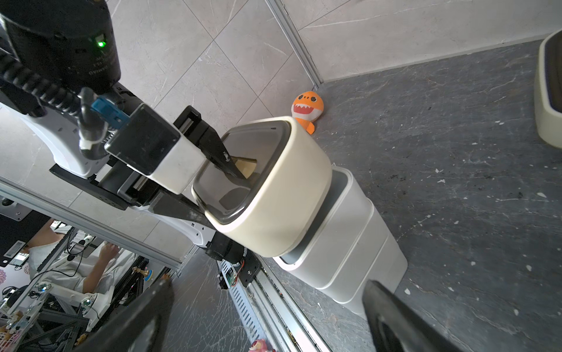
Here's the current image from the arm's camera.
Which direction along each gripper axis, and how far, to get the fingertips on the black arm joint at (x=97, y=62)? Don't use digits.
left one hundred twenty-eight millimetres, up ninety-three millimetres, forward ninety-nine millimetres
